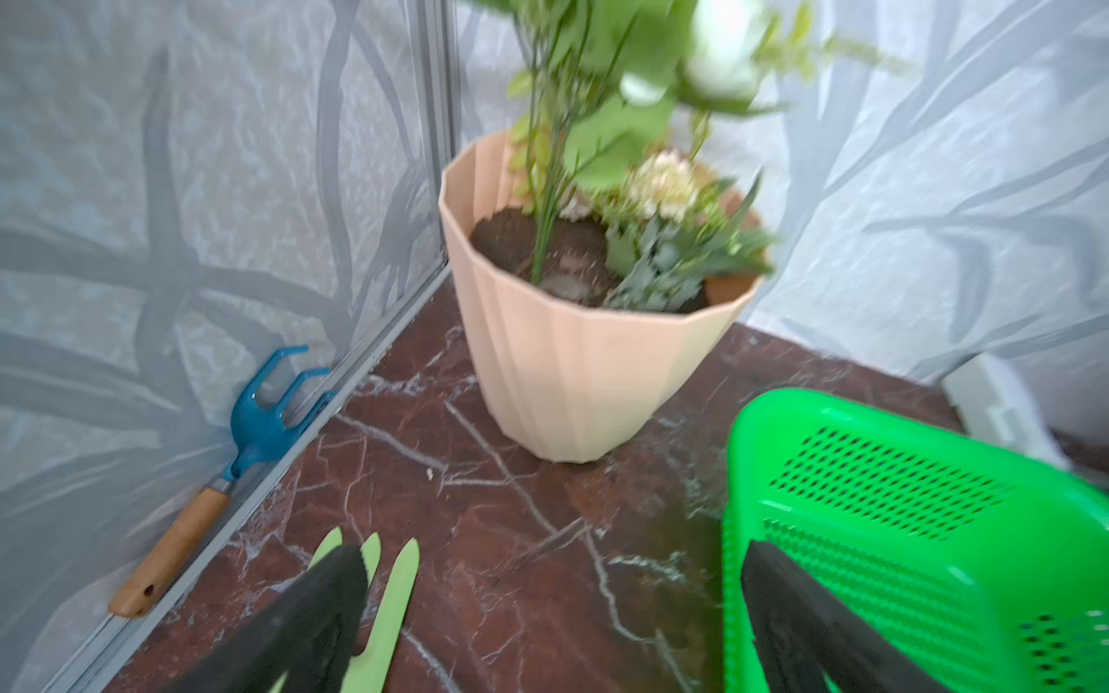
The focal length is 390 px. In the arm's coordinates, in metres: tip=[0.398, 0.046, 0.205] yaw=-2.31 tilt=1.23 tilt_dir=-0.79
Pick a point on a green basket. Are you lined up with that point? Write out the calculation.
Green basket: at (956, 540)
Going straight down, the gripper lands at: (508, 666)
Gap right in the picture ≈ 0.328 m
Gap up in the picture ≈ 0.069 m
Picture right, in the arm's axes = (cos(yaw), sin(yaw)) = (cos(-2.31), sin(-2.31)) = (-0.674, -0.739)
Picture up, in the arm's axes = (-sin(yaw), cos(yaw)) = (0.739, -0.674)
Move = gap right * picture right + gap up * picture up = 0.328 * (-0.674, -0.739) + 0.069 * (0.739, -0.674) = (-0.170, -0.289) m
Goal = tip + move = (0.398, 0.046) + (-0.170, -0.289) = (0.228, -0.243) m
Length of the move = sqrt((-0.170)^2 + (-0.289)^2) = 0.335 m
Lined up (within 0.02 m)? 0.335 >= 0.02, so no
